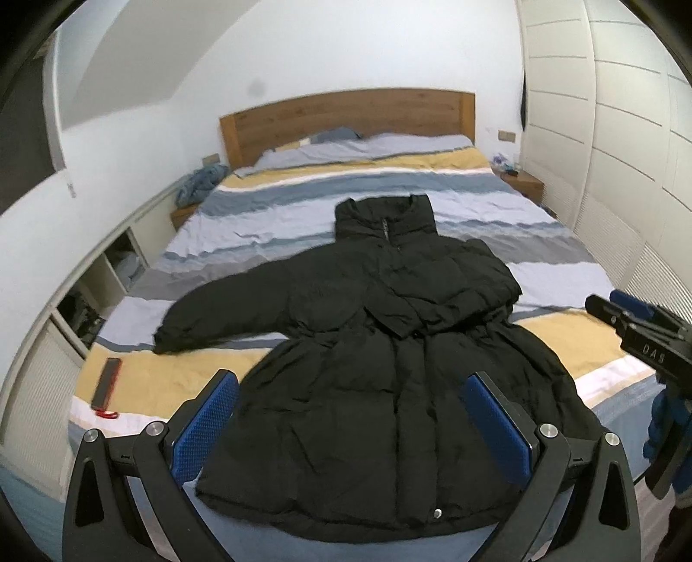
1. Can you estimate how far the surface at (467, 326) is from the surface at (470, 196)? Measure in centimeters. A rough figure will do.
77 cm
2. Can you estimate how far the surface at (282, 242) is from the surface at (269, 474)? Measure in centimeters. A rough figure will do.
65 cm
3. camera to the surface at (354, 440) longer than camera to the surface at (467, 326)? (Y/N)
N
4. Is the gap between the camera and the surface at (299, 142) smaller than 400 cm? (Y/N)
Y
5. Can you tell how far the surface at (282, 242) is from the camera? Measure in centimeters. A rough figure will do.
77 cm
